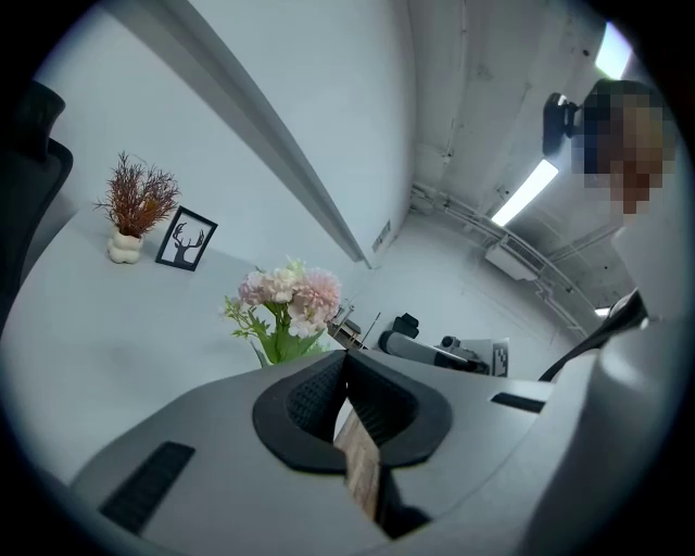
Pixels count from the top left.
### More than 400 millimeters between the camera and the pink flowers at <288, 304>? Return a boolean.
False

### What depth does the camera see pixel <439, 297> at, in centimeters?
Estimated at 277.0 centimeters.

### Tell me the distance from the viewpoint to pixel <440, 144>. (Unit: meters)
Approximately 1.557 meters.

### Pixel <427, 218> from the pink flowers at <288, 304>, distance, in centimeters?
It comes to 369.9 centimeters.

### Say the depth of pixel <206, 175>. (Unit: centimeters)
Looks like 54.4 centimeters.

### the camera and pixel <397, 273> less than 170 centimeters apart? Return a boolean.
False

